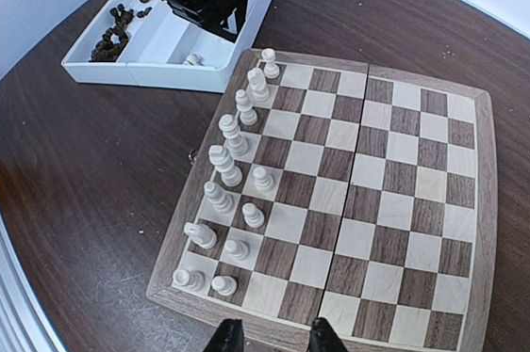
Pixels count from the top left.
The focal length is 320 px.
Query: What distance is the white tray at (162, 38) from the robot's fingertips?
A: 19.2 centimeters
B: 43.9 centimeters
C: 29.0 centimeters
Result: B
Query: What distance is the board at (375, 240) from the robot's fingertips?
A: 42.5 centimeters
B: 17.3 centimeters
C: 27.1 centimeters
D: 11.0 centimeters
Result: B
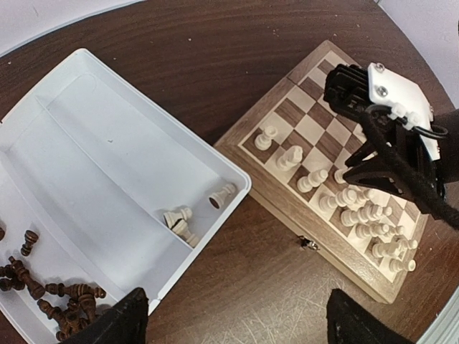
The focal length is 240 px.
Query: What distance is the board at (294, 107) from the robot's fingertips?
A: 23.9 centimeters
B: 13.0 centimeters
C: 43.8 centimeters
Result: A
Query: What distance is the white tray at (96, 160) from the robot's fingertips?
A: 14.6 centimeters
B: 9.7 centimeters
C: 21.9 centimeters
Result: C
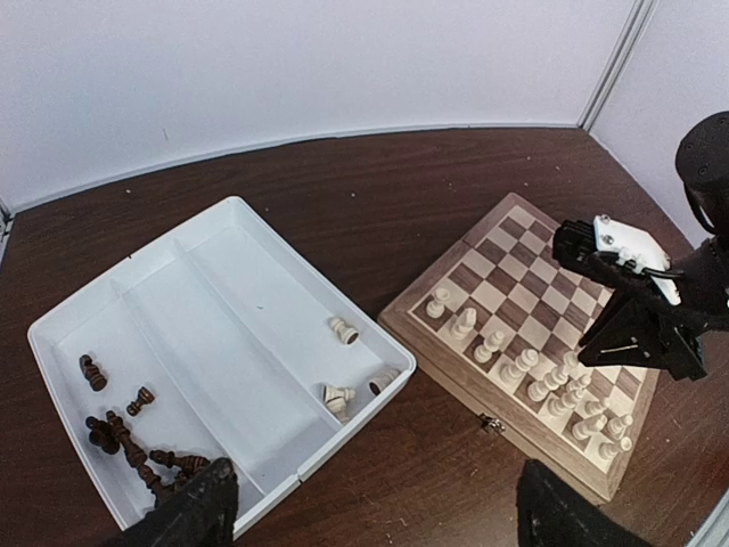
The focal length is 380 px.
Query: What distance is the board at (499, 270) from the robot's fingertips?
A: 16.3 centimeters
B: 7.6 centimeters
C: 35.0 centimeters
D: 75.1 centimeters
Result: C
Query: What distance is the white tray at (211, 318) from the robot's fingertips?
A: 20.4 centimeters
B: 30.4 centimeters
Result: B
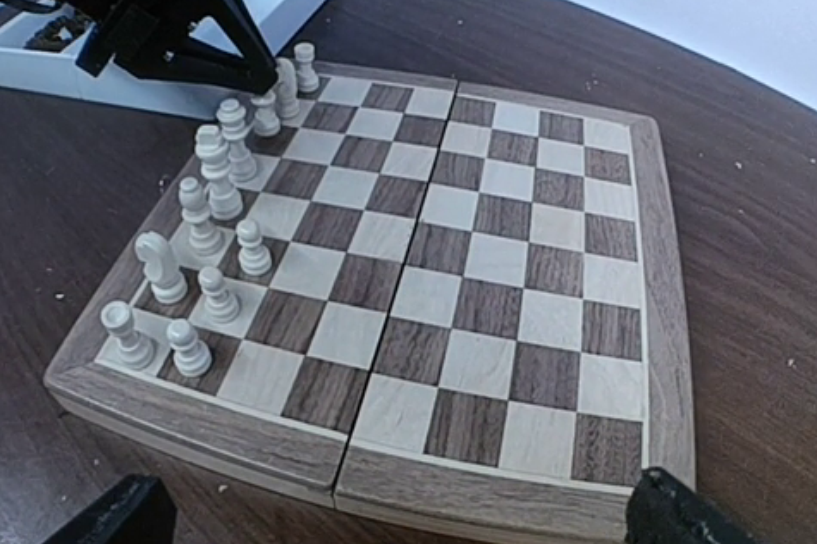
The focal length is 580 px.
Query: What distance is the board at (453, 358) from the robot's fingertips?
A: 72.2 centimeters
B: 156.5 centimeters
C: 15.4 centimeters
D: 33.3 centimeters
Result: C
